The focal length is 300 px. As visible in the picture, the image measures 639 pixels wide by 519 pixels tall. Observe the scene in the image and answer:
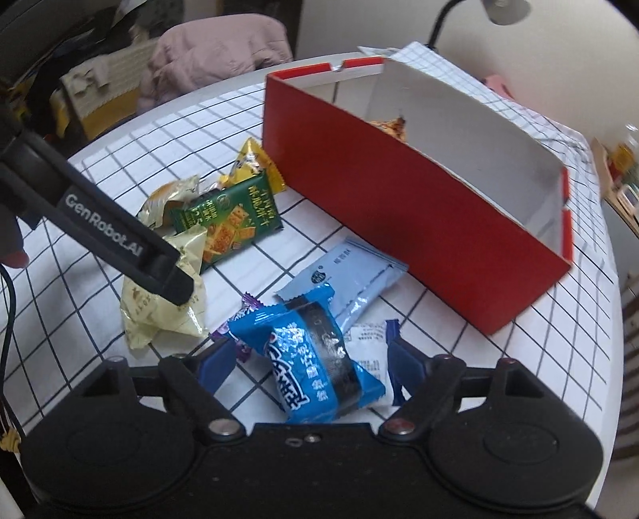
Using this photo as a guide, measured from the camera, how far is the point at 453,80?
2.110ft

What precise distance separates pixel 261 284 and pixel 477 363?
0.612ft

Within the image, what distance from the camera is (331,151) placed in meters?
0.22

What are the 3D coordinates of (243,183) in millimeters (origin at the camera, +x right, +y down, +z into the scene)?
(-56, -70, 222)

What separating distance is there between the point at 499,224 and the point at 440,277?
7.7 cm

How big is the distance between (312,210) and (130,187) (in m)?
0.20

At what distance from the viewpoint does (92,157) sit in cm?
28.6

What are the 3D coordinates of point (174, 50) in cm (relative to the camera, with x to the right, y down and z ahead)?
(-50.0, -79.5, 75.4)

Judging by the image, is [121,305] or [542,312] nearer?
[121,305]

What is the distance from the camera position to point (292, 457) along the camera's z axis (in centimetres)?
4.9

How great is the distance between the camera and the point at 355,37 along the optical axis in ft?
2.97

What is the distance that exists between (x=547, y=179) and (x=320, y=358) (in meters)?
0.34

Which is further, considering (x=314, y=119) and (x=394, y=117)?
(x=394, y=117)

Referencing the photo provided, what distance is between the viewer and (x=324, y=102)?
0.19m

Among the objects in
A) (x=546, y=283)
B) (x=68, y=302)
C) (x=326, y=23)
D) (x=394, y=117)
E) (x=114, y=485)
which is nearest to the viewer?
(x=114, y=485)

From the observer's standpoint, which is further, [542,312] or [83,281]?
[542,312]

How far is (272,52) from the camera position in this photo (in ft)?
2.87

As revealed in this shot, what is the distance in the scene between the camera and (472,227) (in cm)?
17.3

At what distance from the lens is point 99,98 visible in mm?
1129

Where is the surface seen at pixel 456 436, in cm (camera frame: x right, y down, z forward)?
(3.0, 3.4, 5.0)

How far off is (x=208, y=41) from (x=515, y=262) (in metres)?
1.12

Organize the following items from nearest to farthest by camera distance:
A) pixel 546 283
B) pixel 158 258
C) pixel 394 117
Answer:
pixel 158 258, pixel 546 283, pixel 394 117

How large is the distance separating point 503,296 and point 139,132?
0.45 metres
